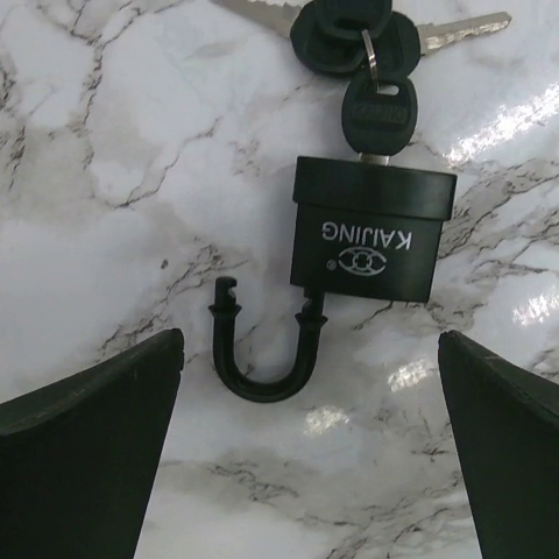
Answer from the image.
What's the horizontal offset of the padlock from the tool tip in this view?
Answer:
right 20 millimeters
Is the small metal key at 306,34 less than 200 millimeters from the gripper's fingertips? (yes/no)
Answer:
yes
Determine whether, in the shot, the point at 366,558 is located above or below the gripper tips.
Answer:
below
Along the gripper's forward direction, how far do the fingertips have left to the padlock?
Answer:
37 millimeters
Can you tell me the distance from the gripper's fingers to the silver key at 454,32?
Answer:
129 millimeters
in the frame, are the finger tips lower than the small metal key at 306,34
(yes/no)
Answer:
yes
